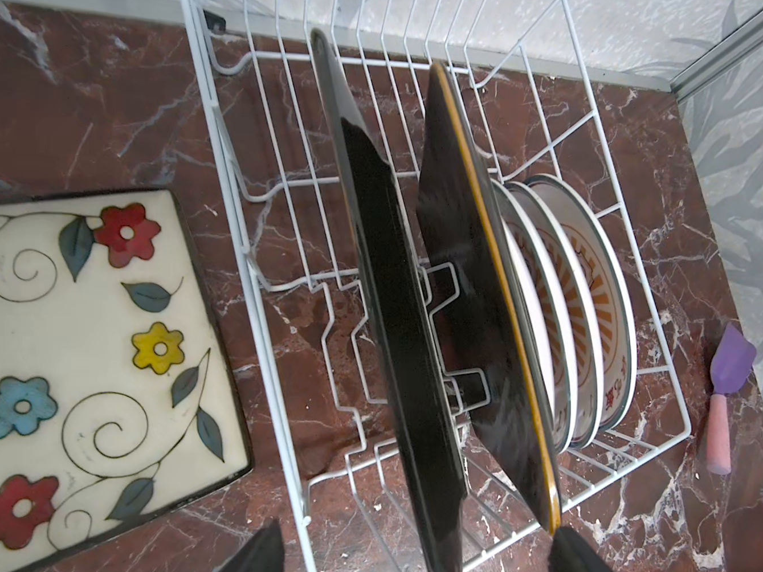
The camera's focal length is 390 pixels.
From the camera's view, the hand is located, with respect to the rack at (366, 520), on the right.
To get to the spot where the square cream flowered plate at (54, 404) is, the rack at (366, 520) should go, by the camera's axes, 0.192 meters left, 0.105 meters up and 0.076 meters back.
